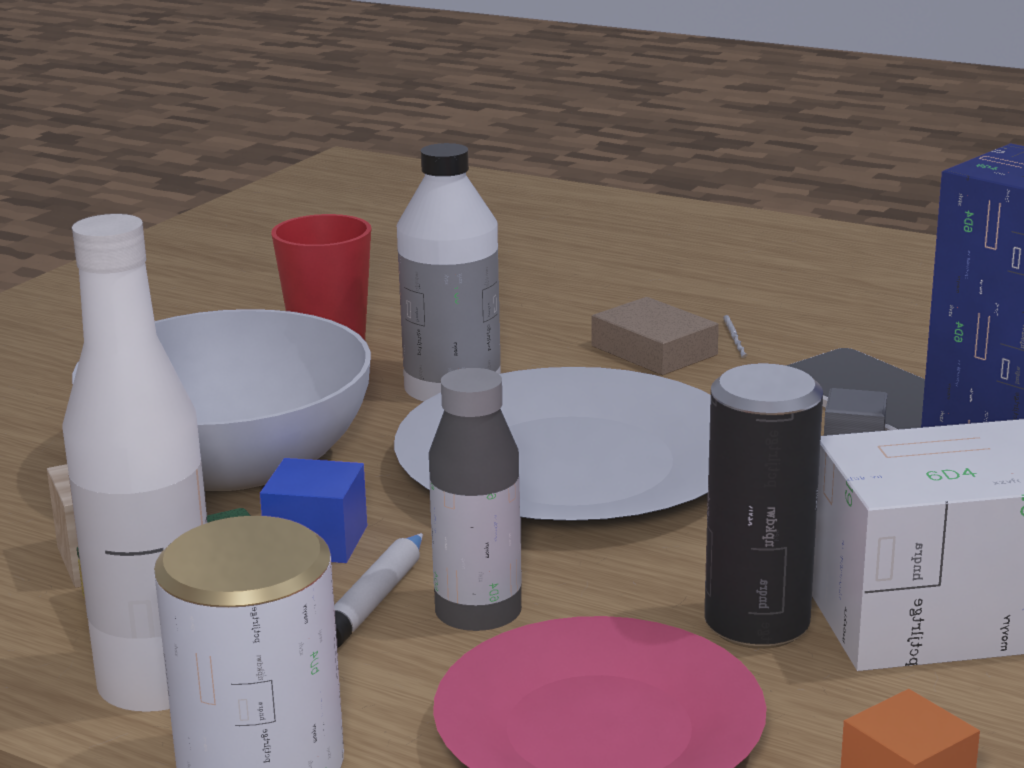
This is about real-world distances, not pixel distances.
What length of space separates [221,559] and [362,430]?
378 millimetres

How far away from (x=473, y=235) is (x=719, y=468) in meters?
0.32

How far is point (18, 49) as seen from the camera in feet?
18.96

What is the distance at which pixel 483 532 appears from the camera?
87.7 centimetres

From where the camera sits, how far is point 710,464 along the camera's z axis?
0.86m

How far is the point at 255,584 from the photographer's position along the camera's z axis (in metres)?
0.73

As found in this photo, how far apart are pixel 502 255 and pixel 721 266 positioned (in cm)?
17.4

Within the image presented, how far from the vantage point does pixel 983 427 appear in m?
0.90

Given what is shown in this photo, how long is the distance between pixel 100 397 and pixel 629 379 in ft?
1.46

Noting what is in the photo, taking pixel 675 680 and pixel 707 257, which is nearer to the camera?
pixel 675 680

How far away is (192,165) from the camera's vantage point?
4529 millimetres

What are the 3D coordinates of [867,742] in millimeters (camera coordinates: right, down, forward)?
(149, 150, 744)

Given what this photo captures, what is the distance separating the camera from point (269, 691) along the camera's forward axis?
739 millimetres

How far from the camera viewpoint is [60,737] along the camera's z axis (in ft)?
2.69

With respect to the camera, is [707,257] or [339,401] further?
[707,257]

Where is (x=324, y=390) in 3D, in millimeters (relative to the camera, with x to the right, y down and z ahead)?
(-117, 4, 1114)

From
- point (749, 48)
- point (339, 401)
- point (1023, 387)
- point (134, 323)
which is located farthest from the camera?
point (749, 48)

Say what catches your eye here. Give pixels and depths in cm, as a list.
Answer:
- bottle (475,505): 87.1 cm
